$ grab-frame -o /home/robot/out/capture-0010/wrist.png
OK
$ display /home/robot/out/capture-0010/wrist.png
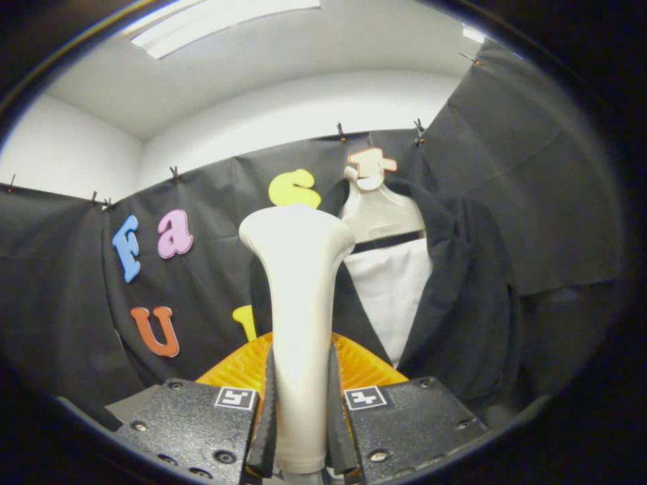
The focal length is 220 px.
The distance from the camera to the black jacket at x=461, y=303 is 0.23 m.
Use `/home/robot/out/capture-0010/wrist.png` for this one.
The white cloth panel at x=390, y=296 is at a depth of 0.26 m.
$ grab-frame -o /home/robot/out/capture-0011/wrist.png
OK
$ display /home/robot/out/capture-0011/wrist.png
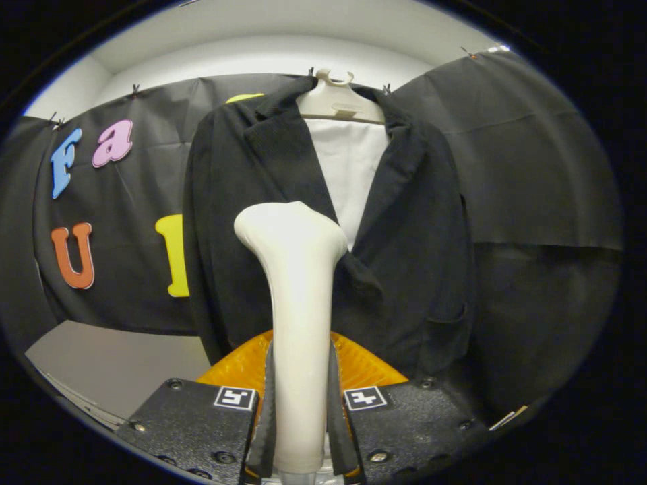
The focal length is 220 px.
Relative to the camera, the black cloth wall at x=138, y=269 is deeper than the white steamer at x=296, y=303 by 0.40 m.
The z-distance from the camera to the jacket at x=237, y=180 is 0.21 m.
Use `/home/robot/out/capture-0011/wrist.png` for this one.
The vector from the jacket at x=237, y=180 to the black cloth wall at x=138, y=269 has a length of 0.63 m.
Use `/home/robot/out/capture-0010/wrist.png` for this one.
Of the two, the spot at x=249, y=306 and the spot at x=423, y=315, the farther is the spot at x=249, y=306.
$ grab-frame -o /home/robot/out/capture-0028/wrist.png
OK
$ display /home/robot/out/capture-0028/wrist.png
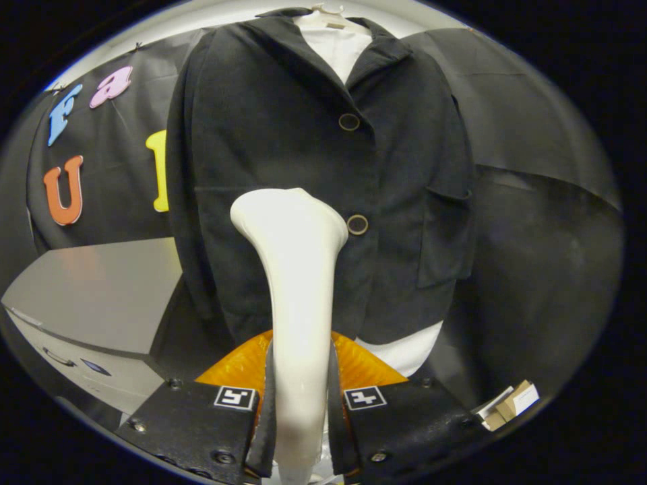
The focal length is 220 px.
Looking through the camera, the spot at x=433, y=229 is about 0.25 m away.
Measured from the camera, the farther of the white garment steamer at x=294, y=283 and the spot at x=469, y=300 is the spot at x=469, y=300.
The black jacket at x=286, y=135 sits 0.18 m from the camera.
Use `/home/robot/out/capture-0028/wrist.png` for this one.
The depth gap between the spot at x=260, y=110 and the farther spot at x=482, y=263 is 0.34 m.
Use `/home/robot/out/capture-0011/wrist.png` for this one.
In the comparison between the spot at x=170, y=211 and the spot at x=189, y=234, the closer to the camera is the spot at x=189, y=234.
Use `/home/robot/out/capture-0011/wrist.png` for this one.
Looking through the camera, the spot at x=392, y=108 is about 0.25 m away.
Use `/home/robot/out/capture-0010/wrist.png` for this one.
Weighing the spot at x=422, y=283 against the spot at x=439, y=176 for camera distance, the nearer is the spot at x=422, y=283.
